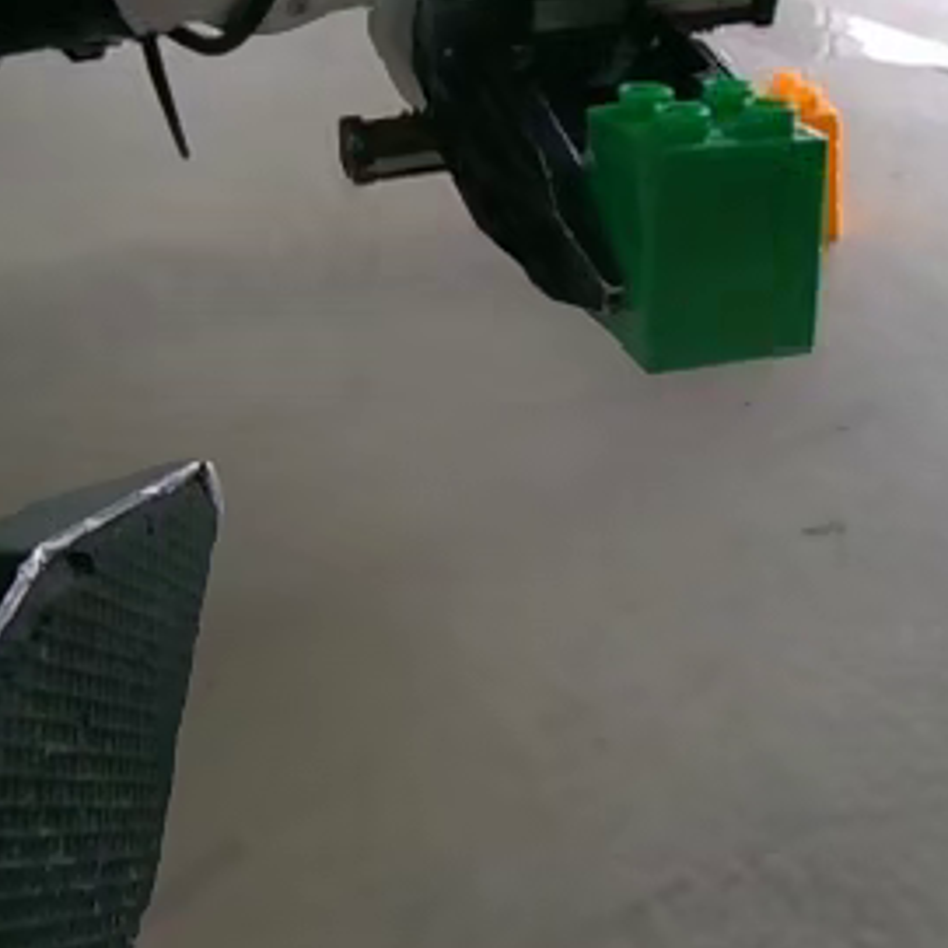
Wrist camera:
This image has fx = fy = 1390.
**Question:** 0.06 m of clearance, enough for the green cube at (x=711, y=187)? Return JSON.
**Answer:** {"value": true}

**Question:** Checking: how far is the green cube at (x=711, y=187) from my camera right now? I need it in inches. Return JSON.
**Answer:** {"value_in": 8.9}

